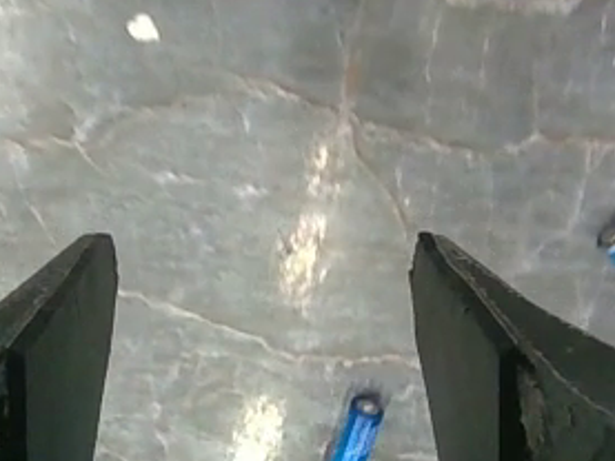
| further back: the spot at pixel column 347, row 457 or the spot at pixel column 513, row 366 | spot at pixel column 347, row 457 |
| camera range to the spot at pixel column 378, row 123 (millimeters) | 224 |
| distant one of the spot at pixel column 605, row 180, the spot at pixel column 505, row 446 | spot at pixel column 605, row 180 |
